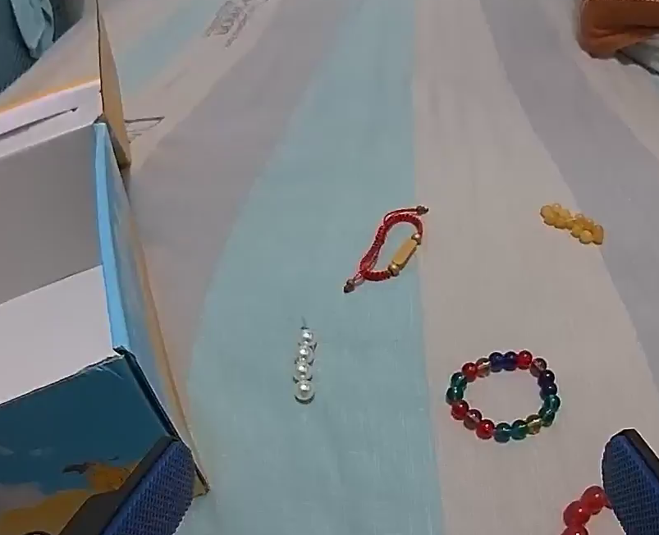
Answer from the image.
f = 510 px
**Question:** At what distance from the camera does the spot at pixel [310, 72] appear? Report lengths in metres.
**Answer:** About 0.718 metres

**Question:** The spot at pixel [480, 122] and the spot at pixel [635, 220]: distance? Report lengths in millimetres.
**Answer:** About 233 millimetres

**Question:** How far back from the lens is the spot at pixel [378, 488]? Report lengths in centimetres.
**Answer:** About 24.0 centimetres

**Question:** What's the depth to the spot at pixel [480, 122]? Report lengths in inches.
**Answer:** About 22.1 inches

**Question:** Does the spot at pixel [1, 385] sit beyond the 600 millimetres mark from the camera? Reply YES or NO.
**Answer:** NO

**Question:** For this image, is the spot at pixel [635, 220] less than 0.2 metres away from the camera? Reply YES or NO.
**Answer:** NO

